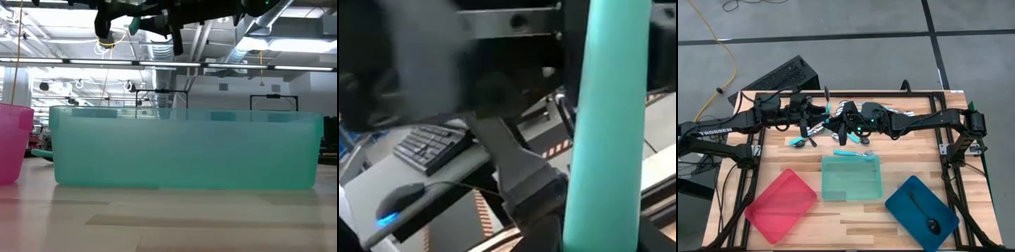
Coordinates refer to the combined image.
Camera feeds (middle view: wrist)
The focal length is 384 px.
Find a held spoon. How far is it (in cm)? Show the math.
Pixel: (604, 132)
Endpoints: (571, 164), (641, 170)
Size in the image = √((641 - 571)² + (170 - 164)²) = 70 px
Actual size ≈ 1.5 cm
Distance from the camera = focal length × actual size / size in the image = 384 × 1.5 / 70 = 8.2 cm
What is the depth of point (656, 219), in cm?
52.5
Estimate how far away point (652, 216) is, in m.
0.536
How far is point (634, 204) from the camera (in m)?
0.085
